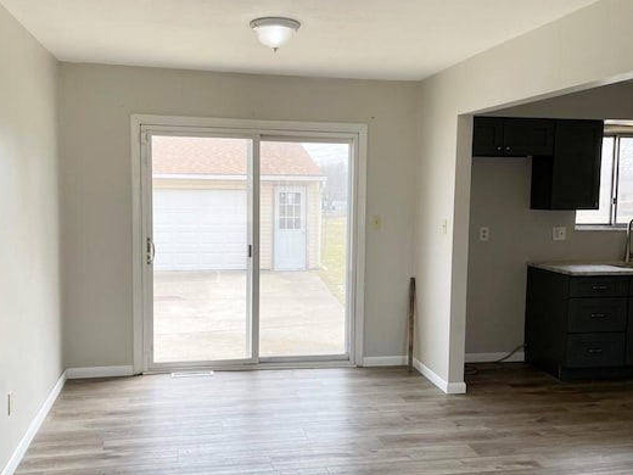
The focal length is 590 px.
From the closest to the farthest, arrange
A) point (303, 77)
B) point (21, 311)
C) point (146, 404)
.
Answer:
point (21, 311), point (146, 404), point (303, 77)

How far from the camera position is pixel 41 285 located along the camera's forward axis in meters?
3.63

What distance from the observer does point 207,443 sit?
3.36m

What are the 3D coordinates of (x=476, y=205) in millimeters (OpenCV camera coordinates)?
(1342, -270, 4955)

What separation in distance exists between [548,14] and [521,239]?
2421 mm

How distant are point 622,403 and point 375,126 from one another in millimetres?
2766

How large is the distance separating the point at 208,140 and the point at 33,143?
142 cm

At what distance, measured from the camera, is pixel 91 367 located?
447cm

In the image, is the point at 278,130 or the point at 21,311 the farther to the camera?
the point at 278,130

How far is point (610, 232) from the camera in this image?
5192 millimetres

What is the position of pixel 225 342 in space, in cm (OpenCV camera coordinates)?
(-75, 86, 478)

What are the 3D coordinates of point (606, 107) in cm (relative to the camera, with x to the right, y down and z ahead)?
(238, -106, 489)

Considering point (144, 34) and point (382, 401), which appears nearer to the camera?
point (144, 34)

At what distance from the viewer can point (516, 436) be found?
3.59 m

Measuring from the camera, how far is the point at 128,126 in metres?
4.39

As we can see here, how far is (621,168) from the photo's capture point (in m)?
5.25

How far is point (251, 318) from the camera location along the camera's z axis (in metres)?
4.77

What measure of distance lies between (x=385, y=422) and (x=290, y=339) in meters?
1.38

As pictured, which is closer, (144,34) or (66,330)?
(144,34)

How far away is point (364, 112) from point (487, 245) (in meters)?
1.53

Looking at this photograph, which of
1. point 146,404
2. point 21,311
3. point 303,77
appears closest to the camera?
point 21,311

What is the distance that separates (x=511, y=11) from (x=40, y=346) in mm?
3317

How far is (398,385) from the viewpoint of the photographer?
14.8ft
